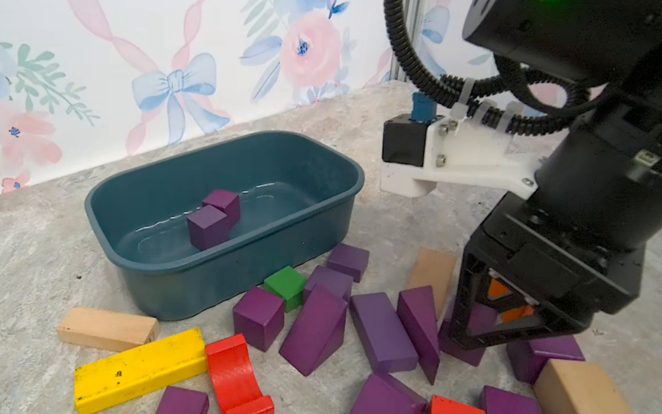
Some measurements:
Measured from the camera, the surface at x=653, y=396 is 29 cm away.
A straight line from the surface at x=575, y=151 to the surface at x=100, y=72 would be 54 cm long.
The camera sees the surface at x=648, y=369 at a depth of 31 cm.
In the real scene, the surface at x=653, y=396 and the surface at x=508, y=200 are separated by 18 cm, point to point.
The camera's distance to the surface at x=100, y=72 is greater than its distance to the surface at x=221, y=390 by 26 cm.
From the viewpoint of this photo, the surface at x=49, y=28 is 44 cm away.
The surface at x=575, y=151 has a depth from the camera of 20 cm.
